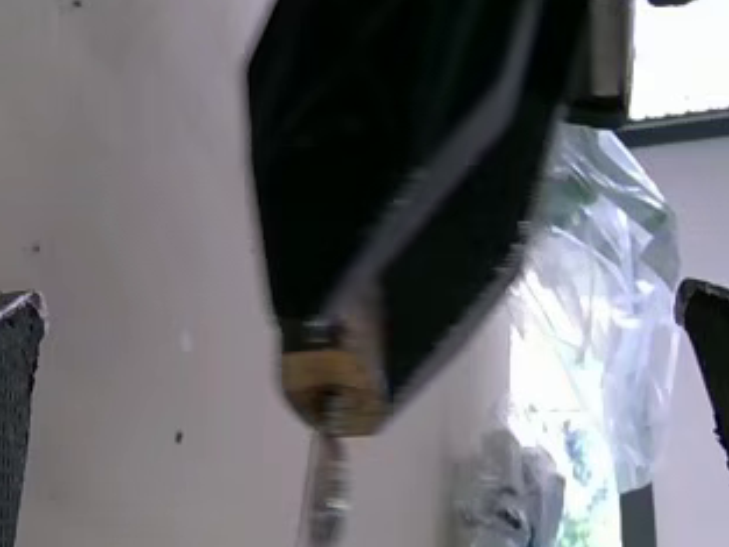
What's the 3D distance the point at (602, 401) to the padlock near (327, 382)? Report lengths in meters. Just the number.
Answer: 0.574
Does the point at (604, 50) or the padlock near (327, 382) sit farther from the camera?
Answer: point at (604, 50)
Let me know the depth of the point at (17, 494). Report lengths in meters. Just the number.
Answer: 0.088
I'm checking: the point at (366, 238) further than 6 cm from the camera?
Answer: Yes.
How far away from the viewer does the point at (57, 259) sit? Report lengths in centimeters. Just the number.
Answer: 20.7
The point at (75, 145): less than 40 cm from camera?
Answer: Yes.
